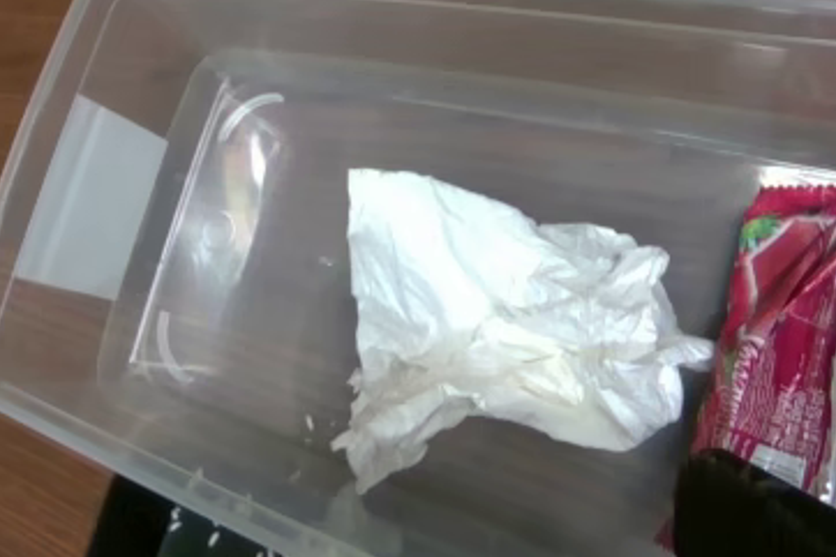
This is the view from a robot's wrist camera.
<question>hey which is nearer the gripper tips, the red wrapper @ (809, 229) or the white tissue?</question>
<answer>The white tissue.</answer>
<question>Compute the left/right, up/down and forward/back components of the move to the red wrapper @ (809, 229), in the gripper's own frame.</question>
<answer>Right by 16.7 cm, down by 4.4 cm, forward by 15.5 cm.</answer>
